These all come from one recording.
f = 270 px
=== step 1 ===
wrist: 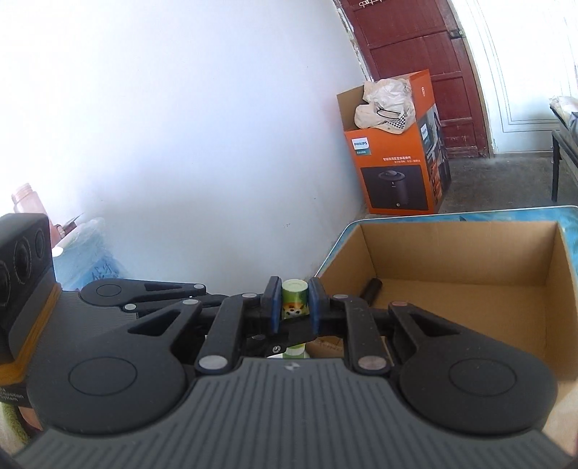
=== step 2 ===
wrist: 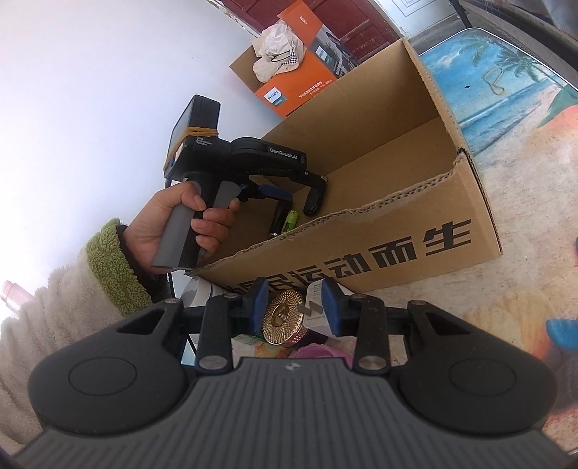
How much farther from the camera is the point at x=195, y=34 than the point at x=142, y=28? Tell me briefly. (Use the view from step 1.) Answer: Just about 15.7 cm.
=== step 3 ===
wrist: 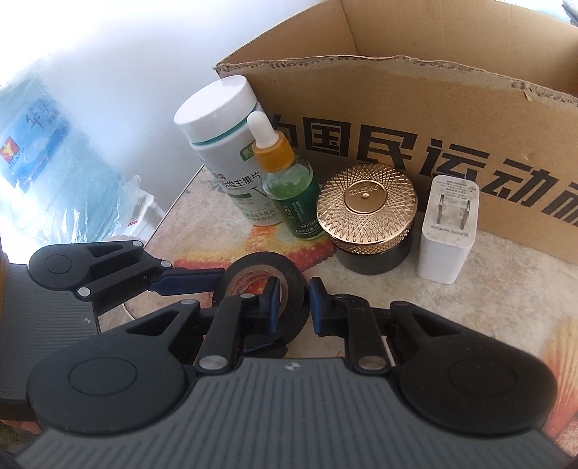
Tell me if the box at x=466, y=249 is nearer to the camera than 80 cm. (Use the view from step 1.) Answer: yep
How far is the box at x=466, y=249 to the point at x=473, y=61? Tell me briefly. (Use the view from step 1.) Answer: Looks like 175.4 cm.
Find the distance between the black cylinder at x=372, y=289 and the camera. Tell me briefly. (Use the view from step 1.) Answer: About 41.3 cm from the camera.
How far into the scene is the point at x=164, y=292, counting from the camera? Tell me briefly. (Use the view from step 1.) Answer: Its depth is about 16.1 cm.
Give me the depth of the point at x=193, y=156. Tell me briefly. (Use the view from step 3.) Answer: About 86.3 cm.
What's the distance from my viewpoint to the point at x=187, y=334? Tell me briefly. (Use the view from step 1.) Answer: Roughly 7.3 cm from the viewpoint.
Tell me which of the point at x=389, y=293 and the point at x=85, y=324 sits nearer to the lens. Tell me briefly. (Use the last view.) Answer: Looks like the point at x=85, y=324.
